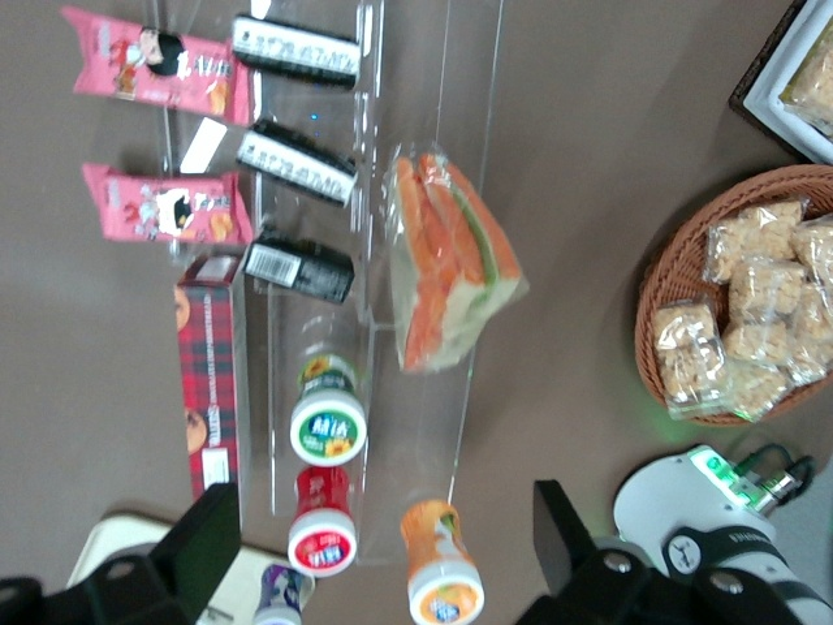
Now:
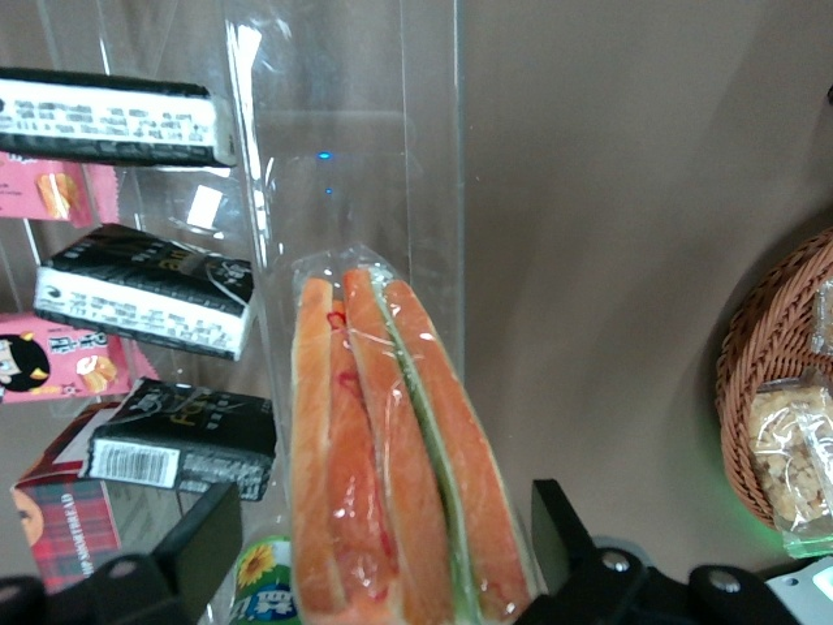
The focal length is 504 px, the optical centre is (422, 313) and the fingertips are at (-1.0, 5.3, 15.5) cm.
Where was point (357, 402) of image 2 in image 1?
[436, 210]
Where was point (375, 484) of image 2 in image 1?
[449, 238]
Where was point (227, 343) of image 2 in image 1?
[342, 194]
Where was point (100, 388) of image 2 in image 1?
[220, 237]
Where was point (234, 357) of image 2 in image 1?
[343, 204]
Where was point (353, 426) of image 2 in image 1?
[434, 220]
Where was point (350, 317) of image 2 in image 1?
[427, 176]
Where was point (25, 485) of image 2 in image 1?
[183, 284]
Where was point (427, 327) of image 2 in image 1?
[469, 187]
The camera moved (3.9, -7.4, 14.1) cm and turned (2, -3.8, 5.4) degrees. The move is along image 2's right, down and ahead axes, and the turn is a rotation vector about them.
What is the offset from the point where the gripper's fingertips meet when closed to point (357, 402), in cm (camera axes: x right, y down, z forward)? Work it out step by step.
Match in image 1: (436, 210)
Lens distortion: small
Corrected for the turn = (436, 210) rotated by (-2, 3.8, -5.4) degrees = (460, 225)
Parallax in y = 225 - 402 = -177 px
Pixels from centre = 225 - 313 = -88 px
Depth = (focal length * move down - pixels from centre * move ahead) / parallax = (504 * (-7.4) - (-88) * 14.1) / (-177) = (-3729.6 - (-1240.8)) / (-177) = -2488.8 / (-177) = 14.1 cm
Right of the camera = (x - centre x) * depth / focal length = (357 - 422) * 14.1 / 504 = -1.8 cm
Down from the camera = (y - centre y) * depth / focal length = (402 - 313) * 14.1 / 504 = 2.5 cm
From the fingertips = (right, down, depth) - fingertips = (-1.8, 2.5, 14.1) - (-1.0, 5.3, 15.5) = (-0.8, -2.8, -1.4) cm
Between the fingers? no
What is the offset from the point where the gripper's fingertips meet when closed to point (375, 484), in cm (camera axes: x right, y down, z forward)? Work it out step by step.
Match in image 1: (449, 238)
Lens distortion: small
Corrected for the turn = (449, 238) rotated by (-2, 3.8, -5.4) degrees = (476, 252)
Parallax in y = 252 - 484 = -232 px
Pixels from centre = 252 - 313 = -61 px
Depth = (focal length * move down - pixels from centre * move ahead) / parallax = (504 * (-7.4) - (-61) * 14.1) / (-232) = (-3729.6 - (-860.1)) / (-232) = -2869.5 / (-232) = 12.4 cm
Right of the camera = (x - centre x) * depth / focal length = (375 - 422) * 12.4 / 504 = -1.2 cm
Down from the camera = (y - centre y) * depth / focal length = (484 - 313) * 12.4 / 504 = 4.2 cm
From the fingertips = (right, down, depth) - fingertips = (-1.2, 4.2, 12.4) - (-1.0, 5.3, 15.5) = (-0.2, -1.1, -3.1) cm
Between the fingers? maybe
